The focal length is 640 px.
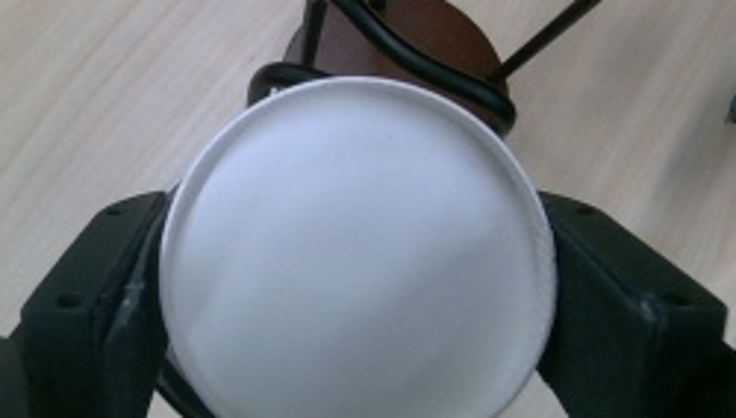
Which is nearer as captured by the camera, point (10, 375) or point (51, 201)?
point (10, 375)

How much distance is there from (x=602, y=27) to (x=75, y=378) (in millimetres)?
326

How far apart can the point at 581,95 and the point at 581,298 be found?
10.25 inches

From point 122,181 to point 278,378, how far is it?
213mm

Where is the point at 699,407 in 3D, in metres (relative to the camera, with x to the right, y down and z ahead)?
(0.036, 0.022, 0.077)

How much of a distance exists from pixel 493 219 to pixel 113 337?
51 millimetres

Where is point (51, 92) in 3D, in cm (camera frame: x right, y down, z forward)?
(-14.2, -5.2, 26.9)

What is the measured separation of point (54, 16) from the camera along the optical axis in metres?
0.275

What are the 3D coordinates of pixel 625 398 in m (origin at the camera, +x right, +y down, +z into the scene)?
(0.029, 0.022, 0.078)

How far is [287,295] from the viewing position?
85 millimetres

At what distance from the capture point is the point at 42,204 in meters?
0.261

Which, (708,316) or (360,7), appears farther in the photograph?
(360,7)

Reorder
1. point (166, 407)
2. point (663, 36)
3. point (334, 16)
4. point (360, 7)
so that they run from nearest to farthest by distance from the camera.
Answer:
point (360, 7)
point (166, 407)
point (334, 16)
point (663, 36)

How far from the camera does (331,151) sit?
0.284 ft

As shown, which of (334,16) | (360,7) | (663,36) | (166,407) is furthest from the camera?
(663,36)

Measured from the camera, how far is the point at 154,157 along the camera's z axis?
10.82 inches

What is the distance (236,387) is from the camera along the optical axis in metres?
0.083

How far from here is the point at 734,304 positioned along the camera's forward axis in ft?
1.065

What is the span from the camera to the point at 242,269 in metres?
0.084

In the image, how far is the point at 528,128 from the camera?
1.040 ft

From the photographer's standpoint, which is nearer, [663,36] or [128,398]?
[128,398]

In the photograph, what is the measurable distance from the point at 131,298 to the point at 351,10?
116mm

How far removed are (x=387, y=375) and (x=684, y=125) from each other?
11.77 inches
